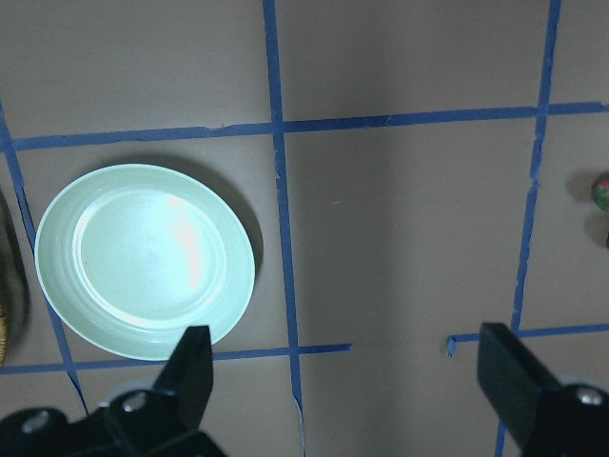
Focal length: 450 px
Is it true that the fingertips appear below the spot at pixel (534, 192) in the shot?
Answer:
Yes.
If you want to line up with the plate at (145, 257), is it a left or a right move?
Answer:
Left, I think.
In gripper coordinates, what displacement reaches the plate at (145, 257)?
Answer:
You'd move 176 millimeters left, 44 millimeters down and 256 millimeters forward.
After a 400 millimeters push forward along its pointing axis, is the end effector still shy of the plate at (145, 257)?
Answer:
no
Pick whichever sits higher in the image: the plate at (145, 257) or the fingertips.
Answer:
The plate at (145, 257) is higher in the image.
